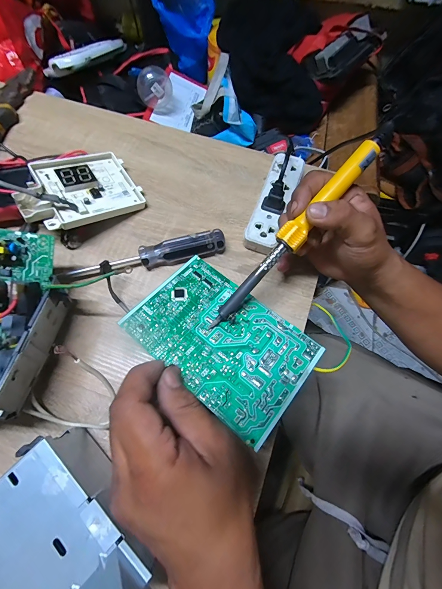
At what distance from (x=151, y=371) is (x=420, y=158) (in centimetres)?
100.3

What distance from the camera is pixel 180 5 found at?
2.582 ft

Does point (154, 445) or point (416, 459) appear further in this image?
point (416, 459)

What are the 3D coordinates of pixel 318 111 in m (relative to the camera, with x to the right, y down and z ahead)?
(0.269, -0.507, 0.756)

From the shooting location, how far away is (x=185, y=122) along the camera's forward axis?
0.804 m

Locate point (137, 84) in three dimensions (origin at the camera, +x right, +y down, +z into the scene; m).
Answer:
(-0.226, -0.571, 0.744)

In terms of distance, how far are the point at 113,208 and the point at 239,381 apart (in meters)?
0.260

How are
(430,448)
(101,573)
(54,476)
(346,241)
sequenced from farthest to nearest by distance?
(430,448) > (346,241) > (54,476) > (101,573)

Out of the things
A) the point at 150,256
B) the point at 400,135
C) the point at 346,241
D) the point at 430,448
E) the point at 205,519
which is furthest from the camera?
the point at 400,135

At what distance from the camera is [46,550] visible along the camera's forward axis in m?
0.192

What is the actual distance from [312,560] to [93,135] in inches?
25.45

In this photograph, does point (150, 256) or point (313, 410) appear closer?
point (150, 256)

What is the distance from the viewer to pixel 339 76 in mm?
698

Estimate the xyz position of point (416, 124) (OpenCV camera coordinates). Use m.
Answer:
(0.574, -0.500, 0.802)

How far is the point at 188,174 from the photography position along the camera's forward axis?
388 mm

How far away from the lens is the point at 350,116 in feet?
2.452

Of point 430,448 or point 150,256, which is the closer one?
point 150,256

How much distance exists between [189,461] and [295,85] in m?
0.863

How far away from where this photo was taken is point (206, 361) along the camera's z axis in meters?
0.260

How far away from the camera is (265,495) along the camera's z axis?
0.587 metres

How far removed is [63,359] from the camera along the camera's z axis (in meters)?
0.301

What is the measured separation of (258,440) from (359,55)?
0.892 metres

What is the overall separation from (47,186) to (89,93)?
0.717m
